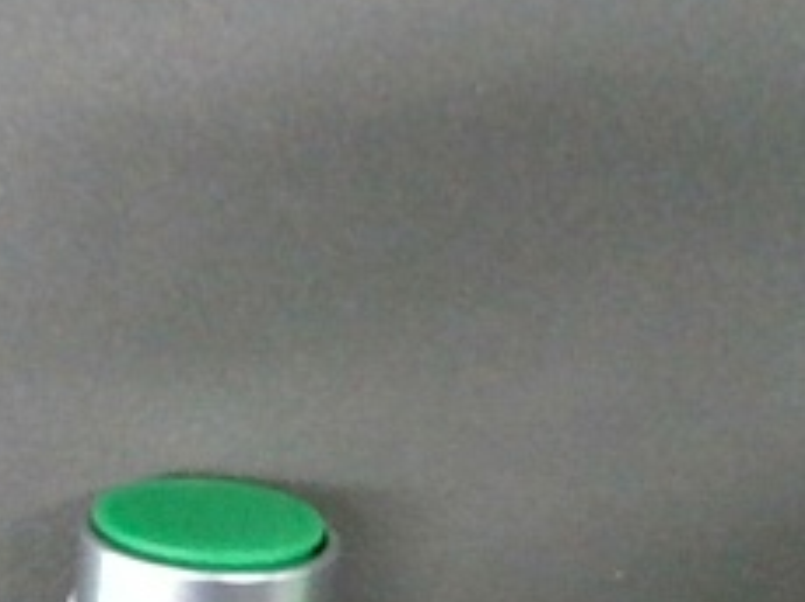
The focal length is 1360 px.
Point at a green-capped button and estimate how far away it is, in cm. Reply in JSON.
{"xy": [176, 519], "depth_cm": 14.3}
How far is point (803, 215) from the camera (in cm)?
15.2
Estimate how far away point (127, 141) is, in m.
0.147
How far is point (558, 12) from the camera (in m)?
0.145
